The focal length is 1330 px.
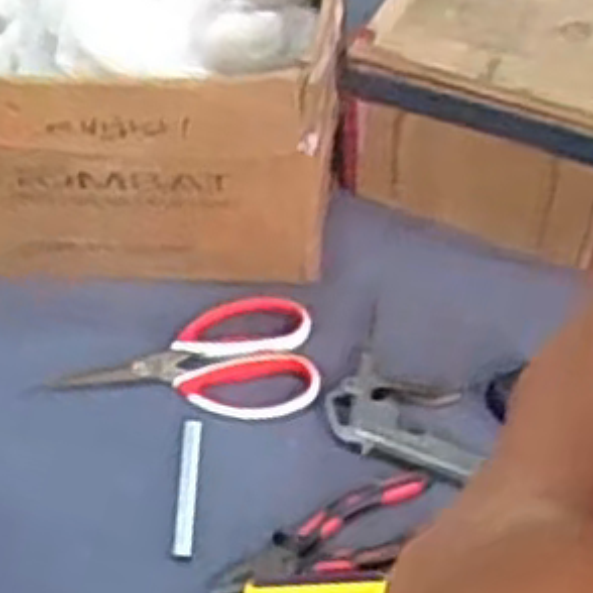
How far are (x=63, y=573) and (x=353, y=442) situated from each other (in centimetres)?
20.4

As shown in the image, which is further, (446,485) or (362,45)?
(362,45)

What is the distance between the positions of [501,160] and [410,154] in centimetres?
6.6

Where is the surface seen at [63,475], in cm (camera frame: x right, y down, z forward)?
(-15.1, 11.6, 85.4)

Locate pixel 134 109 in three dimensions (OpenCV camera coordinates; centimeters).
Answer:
(-10.0, -11.5, 82.3)

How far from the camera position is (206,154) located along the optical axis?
0.848 m

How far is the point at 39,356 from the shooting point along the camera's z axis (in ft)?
3.010

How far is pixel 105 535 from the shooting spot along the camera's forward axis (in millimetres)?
822

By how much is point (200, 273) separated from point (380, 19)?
21.6cm

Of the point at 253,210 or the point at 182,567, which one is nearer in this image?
the point at 182,567

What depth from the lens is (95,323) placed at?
0.938m

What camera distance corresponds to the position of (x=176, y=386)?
0.899 meters

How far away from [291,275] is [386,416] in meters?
0.133

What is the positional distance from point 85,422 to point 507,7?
1.326 feet

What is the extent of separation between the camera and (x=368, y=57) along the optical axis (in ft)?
3.006

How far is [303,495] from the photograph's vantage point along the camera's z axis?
2.769ft

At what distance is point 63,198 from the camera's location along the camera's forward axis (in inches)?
35.51

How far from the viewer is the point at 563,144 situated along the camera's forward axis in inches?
35.26

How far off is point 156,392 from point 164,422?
1.15 inches

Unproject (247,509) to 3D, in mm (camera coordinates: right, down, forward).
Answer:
(-31, 135, 840)

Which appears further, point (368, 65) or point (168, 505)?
point (368, 65)
